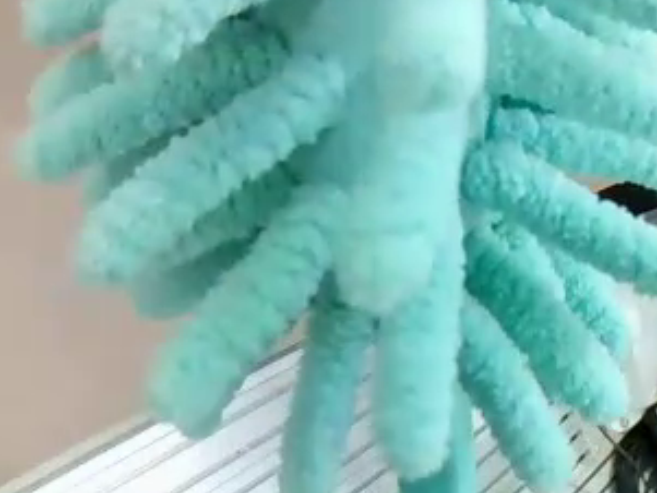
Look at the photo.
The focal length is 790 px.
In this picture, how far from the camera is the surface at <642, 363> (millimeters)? 956
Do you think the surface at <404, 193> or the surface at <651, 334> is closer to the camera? surface at <404, 193>
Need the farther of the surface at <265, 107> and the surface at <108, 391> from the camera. surface at <108, 391>
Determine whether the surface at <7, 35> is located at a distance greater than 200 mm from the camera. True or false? True.
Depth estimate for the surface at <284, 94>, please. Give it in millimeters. 83
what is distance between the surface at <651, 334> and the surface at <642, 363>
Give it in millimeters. 40
